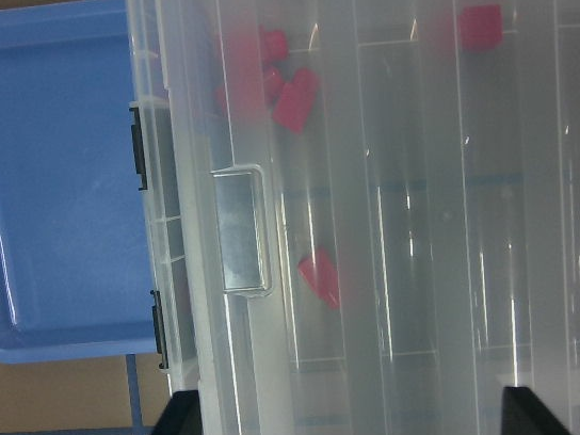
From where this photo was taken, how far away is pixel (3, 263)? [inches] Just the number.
19.8
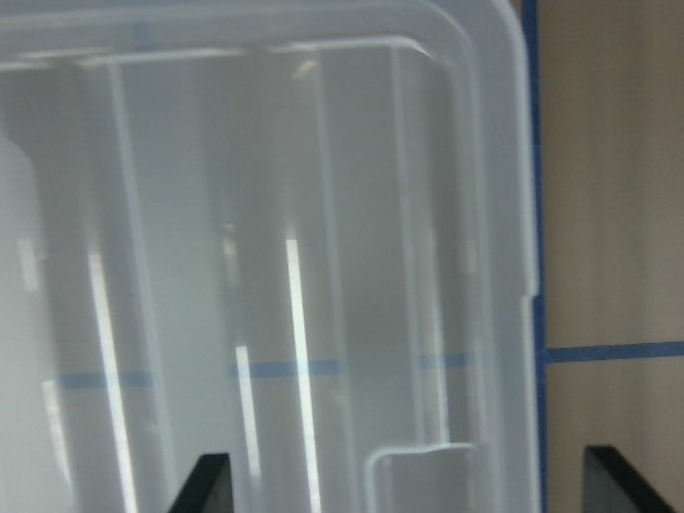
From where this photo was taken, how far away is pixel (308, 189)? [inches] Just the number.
14.4
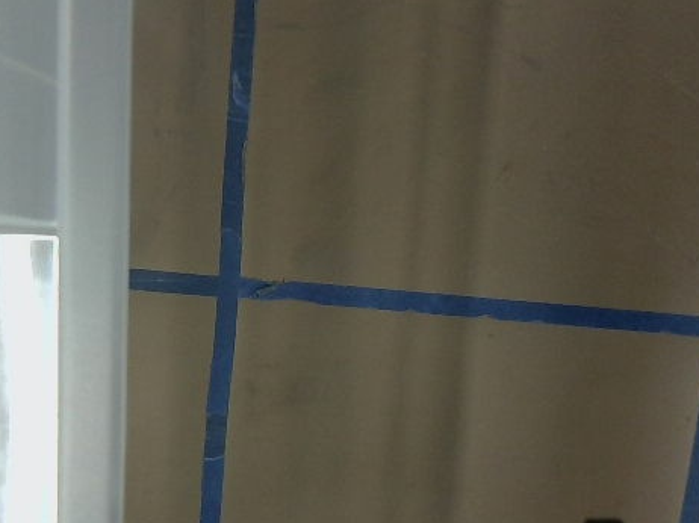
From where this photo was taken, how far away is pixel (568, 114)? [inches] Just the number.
13.0
